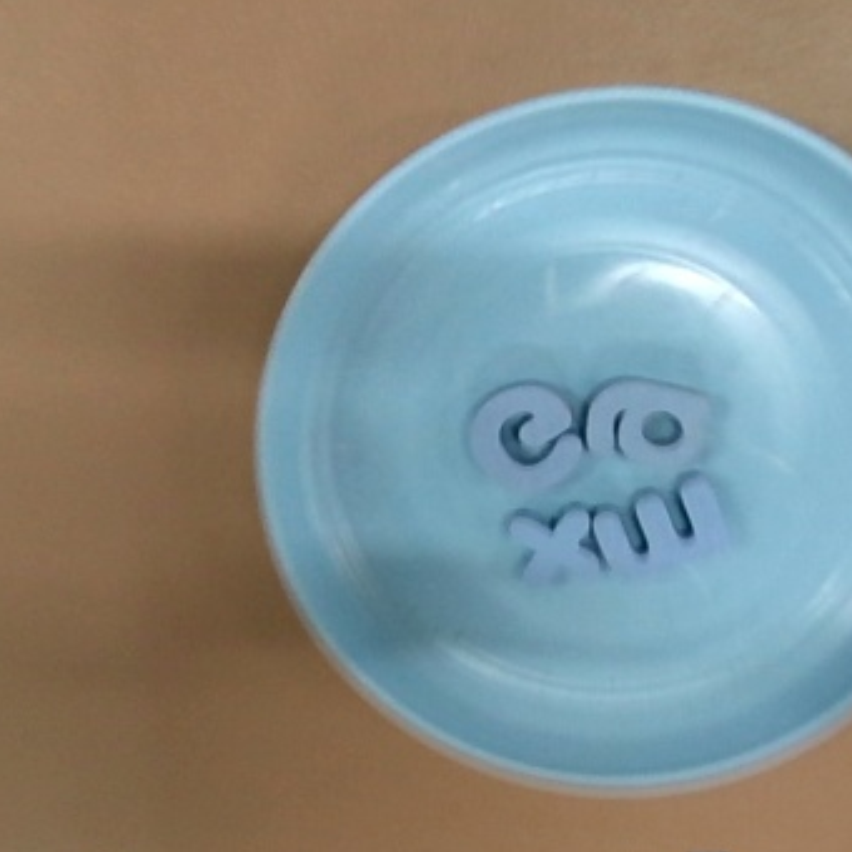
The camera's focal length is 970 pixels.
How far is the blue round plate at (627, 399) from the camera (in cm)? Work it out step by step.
True span ~ 19.6 cm
Opposite edges: (626, 88), (626, 788)
Span in pixels = 788 - 88 = 700 px
Depth = focal length * true span / span in pixels = 970 * 19.6 / 700 = 27.2 cm
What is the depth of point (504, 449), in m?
0.284
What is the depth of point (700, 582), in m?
0.294
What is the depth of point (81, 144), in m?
0.279
